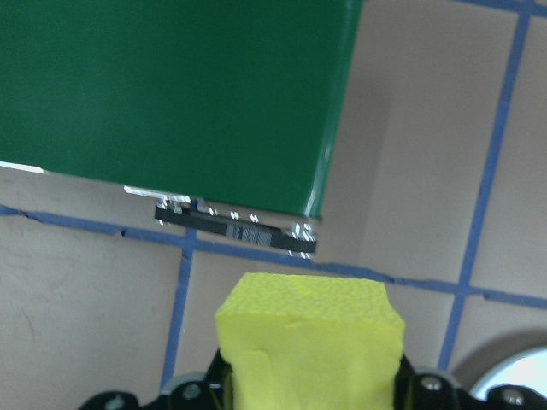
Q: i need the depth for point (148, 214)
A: Approximately 13.6 inches.
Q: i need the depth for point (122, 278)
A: Approximately 14.0 inches.
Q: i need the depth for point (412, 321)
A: Approximately 14.1 inches.
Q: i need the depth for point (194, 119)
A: Approximately 10.5 inches.
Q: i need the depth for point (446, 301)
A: Approximately 14.0 inches.
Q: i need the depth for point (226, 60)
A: Approximately 10.3 inches.
